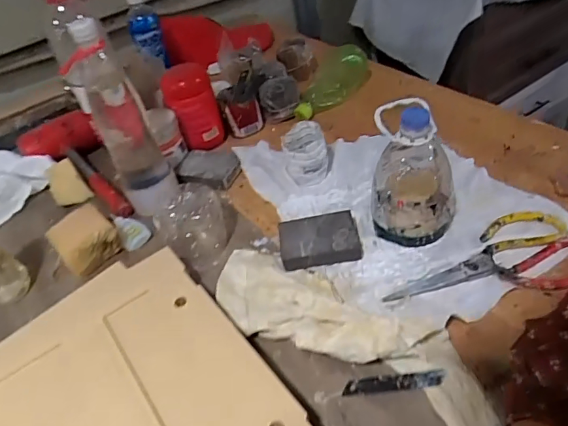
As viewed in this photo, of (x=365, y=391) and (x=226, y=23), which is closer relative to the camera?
(x=365, y=391)

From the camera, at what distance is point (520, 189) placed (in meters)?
0.633

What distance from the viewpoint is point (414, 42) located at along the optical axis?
126.9 cm

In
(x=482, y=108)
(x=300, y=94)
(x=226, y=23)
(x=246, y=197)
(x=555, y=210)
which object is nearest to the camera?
(x=555, y=210)

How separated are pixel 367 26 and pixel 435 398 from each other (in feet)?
3.814

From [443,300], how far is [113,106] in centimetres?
50.0

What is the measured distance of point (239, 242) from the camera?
2.165 feet

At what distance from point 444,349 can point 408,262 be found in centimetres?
13.0

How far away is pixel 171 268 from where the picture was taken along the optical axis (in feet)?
1.917

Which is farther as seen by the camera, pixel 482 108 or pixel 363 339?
pixel 482 108

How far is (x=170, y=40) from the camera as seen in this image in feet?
3.344

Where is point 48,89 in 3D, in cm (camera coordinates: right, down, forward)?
(-53.5, -28.0, 107.7)

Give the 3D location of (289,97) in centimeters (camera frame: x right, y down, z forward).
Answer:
(1.0, -21.0, 86.2)

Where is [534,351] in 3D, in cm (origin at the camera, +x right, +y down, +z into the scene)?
(17.1, 9.5, 32.4)

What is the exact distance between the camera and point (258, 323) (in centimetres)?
52.2

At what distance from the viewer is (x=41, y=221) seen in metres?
0.747

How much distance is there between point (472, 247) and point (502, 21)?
0.879 meters

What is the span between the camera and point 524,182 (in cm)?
65.0

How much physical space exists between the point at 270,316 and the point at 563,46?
1332mm

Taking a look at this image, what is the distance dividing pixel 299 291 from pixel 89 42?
1.291ft

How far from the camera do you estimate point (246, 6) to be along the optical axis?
126.4 cm

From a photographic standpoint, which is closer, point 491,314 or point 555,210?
point 491,314

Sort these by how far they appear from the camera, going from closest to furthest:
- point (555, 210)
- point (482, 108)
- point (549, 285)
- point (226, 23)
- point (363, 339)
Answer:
point (363, 339)
point (549, 285)
point (555, 210)
point (482, 108)
point (226, 23)
